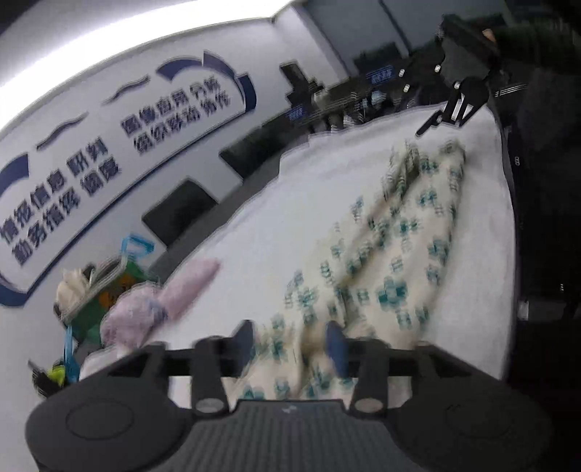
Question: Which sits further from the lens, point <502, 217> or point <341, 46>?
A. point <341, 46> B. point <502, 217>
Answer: A.

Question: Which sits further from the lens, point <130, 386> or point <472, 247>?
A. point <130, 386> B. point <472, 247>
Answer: B.

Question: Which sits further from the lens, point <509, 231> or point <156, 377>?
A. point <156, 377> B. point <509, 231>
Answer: B.

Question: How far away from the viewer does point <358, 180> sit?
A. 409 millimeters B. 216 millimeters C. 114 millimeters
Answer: A.

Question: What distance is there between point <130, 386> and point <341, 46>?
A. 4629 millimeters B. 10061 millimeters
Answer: A.

